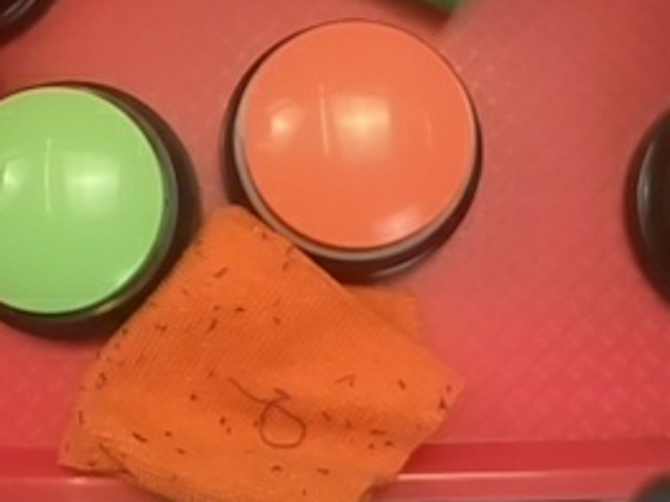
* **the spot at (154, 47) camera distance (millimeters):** 294
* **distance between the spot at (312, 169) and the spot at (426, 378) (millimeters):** 75
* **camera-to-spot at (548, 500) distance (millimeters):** 273
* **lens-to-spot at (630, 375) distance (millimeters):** 289
